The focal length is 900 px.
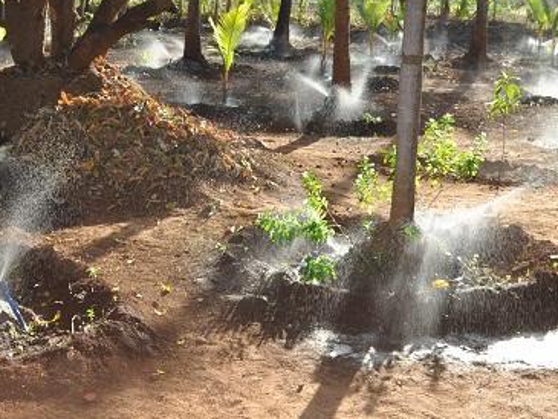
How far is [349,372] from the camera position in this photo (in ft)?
16.6

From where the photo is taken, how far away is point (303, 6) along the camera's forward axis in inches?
1419

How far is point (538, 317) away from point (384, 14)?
19.5 m

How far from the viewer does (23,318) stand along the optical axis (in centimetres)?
532

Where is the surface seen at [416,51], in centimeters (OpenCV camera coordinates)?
(89, -103, 589)

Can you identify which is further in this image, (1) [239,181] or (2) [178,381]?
(1) [239,181]

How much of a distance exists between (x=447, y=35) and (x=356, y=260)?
27085 mm

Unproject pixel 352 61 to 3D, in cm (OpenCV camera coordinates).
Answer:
(191, -387, 2363)

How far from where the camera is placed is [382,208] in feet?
26.5

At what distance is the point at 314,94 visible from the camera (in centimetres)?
1671

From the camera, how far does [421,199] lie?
28.8ft

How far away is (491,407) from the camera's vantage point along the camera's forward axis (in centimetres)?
471

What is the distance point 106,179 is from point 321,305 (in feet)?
10.2

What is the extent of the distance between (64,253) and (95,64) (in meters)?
4.02

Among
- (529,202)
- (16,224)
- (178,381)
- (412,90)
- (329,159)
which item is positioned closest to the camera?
(178,381)

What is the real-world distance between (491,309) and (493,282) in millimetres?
316

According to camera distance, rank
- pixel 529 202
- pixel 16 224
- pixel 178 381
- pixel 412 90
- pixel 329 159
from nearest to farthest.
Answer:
pixel 178 381, pixel 412 90, pixel 16 224, pixel 529 202, pixel 329 159

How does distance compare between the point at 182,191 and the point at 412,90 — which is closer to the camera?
the point at 412,90

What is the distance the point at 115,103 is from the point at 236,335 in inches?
160

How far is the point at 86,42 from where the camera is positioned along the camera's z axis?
9.60 meters

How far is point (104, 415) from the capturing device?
4.37 metres

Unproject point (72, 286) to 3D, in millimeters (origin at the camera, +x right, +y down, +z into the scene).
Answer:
(-1345, 504, 5813)
